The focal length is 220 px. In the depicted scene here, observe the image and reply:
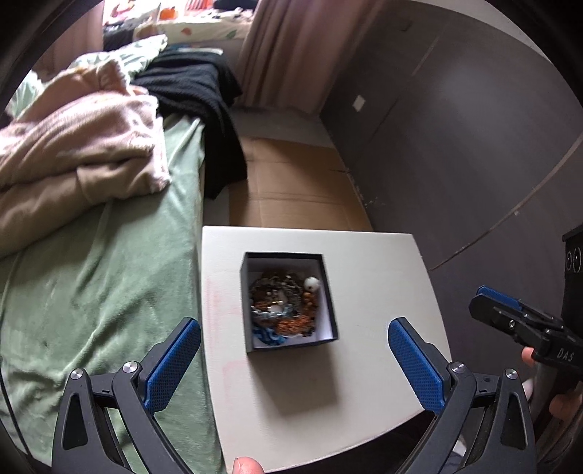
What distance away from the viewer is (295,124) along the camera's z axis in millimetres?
1397

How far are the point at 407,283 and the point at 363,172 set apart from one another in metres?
0.912

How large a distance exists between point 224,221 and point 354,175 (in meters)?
0.791

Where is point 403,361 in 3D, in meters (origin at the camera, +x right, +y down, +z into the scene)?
(0.052, 0.051, 0.089)

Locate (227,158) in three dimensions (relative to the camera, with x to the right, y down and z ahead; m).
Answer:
(-0.246, -0.357, 0.768)

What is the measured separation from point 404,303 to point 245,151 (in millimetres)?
1081

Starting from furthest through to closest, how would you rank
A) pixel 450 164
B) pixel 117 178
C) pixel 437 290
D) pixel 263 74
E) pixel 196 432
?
1. pixel 263 74
2. pixel 437 290
3. pixel 450 164
4. pixel 117 178
5. pixel 196 432

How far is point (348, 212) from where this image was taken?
1100mm

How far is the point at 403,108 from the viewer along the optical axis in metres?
0.802

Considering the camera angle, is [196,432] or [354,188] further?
[354,188]

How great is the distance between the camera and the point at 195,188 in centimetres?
38.7

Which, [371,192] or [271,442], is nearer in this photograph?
[271,442]

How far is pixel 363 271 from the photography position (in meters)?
0.385

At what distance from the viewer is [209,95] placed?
1.614 ft

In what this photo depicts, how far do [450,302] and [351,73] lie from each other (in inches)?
57.26

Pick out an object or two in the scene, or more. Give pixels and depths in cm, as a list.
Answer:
- black box (329, 310): 27.2 cm
- tangled jewelry (282, 304): 28.3 cm

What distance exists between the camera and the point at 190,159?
40.4 cm

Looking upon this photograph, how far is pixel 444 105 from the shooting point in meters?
0.591
